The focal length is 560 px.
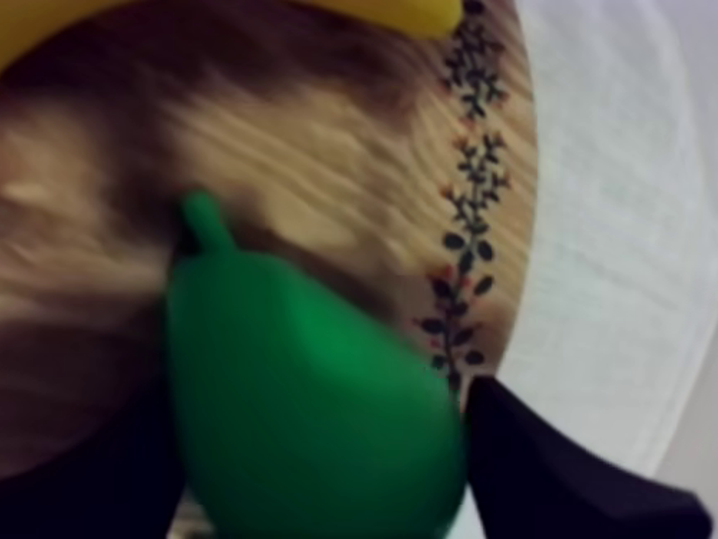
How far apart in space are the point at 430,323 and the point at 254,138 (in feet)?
0.225

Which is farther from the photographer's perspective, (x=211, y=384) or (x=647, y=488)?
(x=211, y=384)

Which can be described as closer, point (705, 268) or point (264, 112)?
point (264, 112)

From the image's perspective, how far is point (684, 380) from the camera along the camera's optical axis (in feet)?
0.905

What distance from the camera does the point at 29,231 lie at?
105 mm

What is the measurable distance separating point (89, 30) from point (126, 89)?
1.6cm

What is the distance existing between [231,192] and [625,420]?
22.4 cm

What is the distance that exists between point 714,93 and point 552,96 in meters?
0.125

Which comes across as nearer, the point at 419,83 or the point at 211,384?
the point at 211,384

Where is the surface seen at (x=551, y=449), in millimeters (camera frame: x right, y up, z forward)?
(33, -30, 87)

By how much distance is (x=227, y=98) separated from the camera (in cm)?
11.9

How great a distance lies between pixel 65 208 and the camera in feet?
0.354

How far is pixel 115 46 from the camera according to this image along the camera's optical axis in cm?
10.4

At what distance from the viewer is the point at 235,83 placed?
0.389 feet

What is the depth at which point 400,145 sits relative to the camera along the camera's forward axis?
0.137 meters

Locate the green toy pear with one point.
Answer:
(311,410)

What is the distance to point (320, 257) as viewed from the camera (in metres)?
0.138

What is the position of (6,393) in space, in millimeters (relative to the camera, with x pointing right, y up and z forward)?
(-83, -29, 110)
